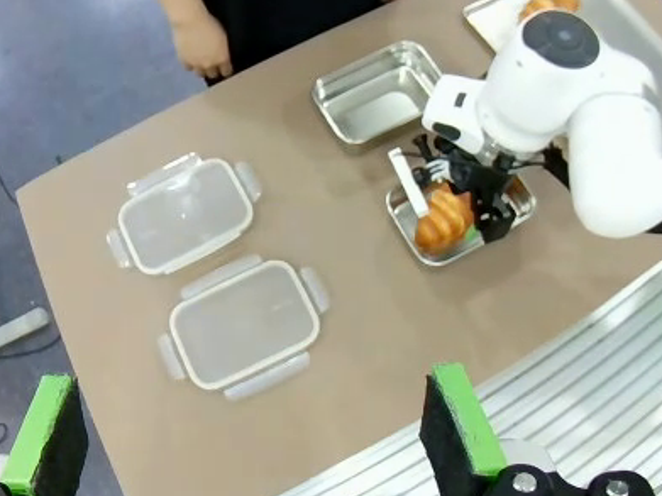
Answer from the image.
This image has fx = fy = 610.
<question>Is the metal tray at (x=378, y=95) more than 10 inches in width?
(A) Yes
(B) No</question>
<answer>(B) No</answer>
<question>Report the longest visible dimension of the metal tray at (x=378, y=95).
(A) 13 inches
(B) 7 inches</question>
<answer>(B) 7 inches</answer>
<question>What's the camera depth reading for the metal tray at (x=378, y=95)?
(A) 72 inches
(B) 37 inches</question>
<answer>(B) 37 inches</answer>
